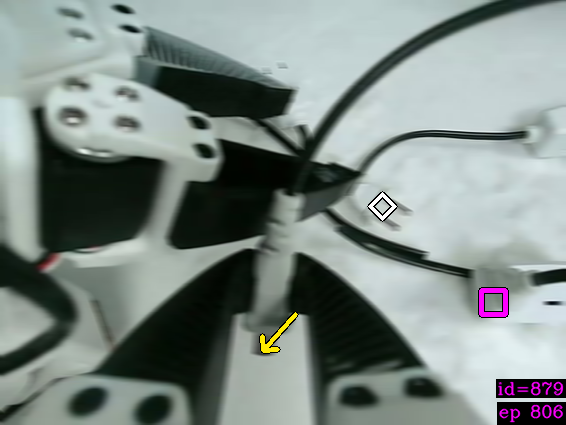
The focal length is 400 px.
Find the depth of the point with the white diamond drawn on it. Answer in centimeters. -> About 25 centimeters
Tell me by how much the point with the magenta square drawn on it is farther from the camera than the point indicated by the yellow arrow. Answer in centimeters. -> About 6 centimeters
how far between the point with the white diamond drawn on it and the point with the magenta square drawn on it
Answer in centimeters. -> About 8 centimeters
